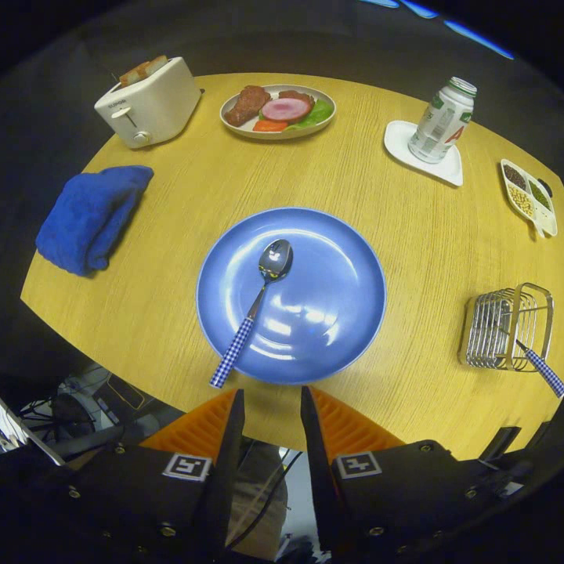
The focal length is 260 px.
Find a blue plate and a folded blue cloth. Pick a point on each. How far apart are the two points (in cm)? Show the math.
Blue plate: at (332, 313), depth ~ 27.4 cm
Folded blue cloth: at (92, 217), depth ~ 27.0 cm
Gap across the image ~ 34.2 cm
Depth gap = 27.4 - 27.0 = 0.4 cm
Total distance = sqrt(gap across the image**2 + depth gap**2) = sqrt(34.2**2 + 0.4**2) = 34.2 cm
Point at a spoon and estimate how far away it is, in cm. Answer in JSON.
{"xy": [255, 306], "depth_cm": 27.2}
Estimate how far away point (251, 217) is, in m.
0.276
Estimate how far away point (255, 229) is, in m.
0.288
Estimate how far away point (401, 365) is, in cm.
26.0
